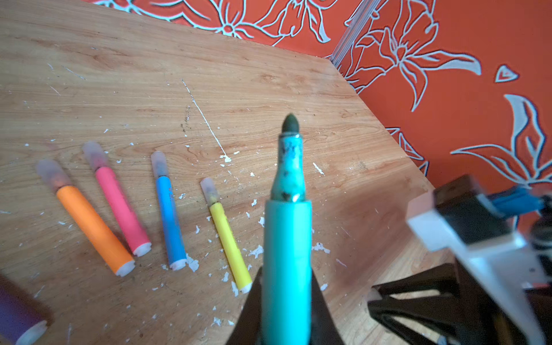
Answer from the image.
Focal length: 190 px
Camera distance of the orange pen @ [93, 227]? 17.7 cm from the camera.
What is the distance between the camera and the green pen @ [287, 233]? Looks like 5.5 cm.
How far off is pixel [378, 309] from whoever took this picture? 18.6 cm.
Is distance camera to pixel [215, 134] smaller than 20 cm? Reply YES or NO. NO
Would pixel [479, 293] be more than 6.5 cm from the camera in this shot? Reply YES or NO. YES
